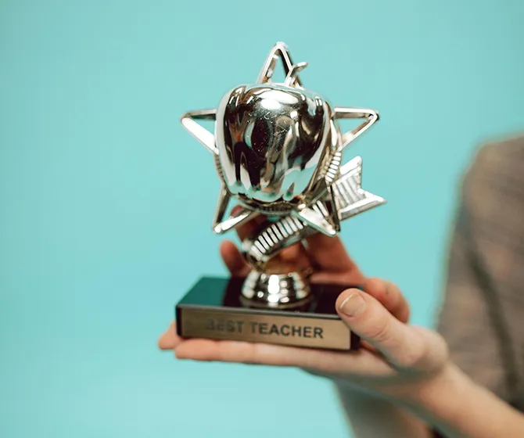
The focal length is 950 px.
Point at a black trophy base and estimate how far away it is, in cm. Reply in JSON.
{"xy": [265, 322], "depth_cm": 42.9}
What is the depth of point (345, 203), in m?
0.439
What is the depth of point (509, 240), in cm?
49.1
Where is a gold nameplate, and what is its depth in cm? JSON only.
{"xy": [265, 328], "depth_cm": 43.0}
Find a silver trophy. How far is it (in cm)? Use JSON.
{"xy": [289, 202], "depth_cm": 42.5}
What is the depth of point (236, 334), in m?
0.433
